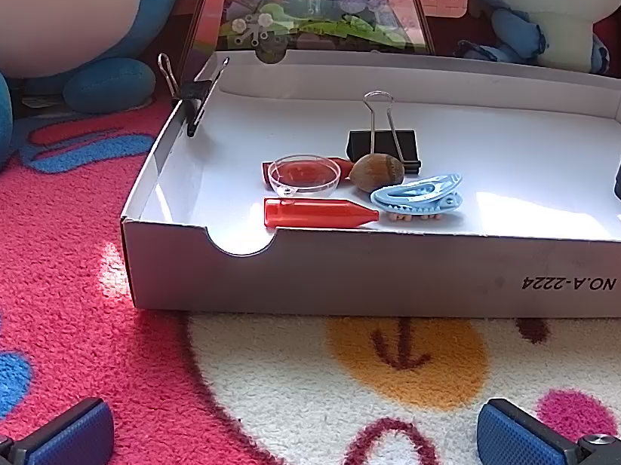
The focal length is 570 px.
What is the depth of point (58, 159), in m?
0.278
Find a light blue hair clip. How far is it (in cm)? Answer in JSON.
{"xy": [419, 194], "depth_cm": 23.0}
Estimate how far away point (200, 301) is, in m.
0.181
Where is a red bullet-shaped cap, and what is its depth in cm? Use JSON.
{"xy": [318, 212], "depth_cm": 22.2}
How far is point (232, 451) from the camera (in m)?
0.143
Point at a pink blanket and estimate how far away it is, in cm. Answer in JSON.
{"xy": [167, 369], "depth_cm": 16.6}
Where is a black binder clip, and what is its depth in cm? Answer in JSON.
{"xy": [383, 145], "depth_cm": 26.5}
